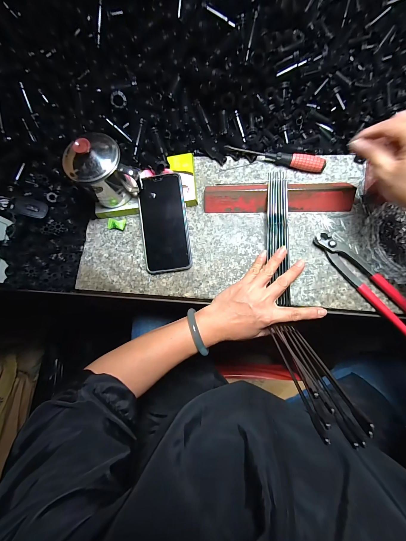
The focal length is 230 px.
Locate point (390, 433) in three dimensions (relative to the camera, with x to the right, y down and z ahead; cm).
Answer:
(35.4, 30.8, 43.9)

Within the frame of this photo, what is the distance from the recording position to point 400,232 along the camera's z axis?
0.34m

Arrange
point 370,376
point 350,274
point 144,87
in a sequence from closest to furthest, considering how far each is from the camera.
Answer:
1. point 350,274
2. point 144,87
3. point 370,376

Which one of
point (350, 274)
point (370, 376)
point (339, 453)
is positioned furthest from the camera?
point (370, 376)

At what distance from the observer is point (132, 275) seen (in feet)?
1.28

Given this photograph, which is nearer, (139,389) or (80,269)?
(139,389)

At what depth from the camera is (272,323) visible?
319 millimetres

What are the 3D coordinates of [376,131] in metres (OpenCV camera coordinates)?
(0.194, -0.155, 0.260)

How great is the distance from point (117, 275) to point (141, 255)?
5.2 centimetres

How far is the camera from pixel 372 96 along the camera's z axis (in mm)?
375

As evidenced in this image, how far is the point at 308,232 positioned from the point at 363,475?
0.30m

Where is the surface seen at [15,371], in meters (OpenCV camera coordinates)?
(-0.862, 0.465, 1.073)

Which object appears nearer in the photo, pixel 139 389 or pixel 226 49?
pixel 139 389

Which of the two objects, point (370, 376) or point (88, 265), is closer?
point (88, 265)

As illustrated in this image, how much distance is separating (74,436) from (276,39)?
0.62 metres

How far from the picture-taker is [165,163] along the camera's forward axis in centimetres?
39.6

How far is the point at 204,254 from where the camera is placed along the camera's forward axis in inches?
15.10

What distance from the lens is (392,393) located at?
0.46 meters

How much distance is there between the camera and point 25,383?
1.12 m

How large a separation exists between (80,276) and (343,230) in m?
0.44

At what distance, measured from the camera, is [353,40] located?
1.332 ft

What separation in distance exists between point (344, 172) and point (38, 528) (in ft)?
1.77

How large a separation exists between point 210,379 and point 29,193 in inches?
20.45
